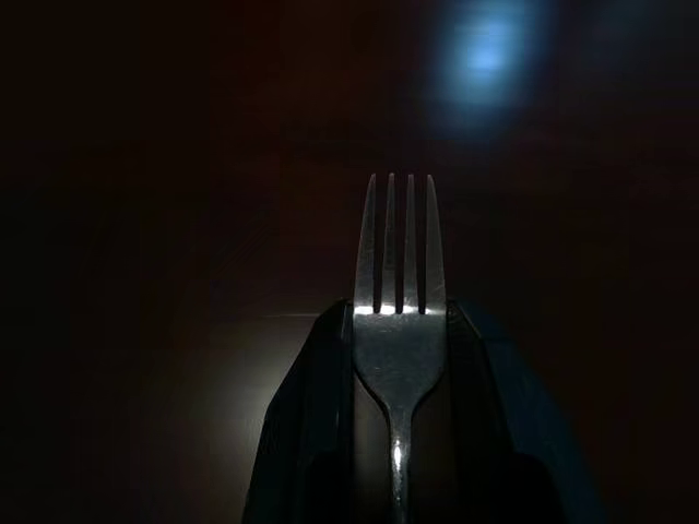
1. Tell me the distance from the camera to the silver metal fork at (400, 345). (Unit: mm) Return JSON.
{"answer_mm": 96}
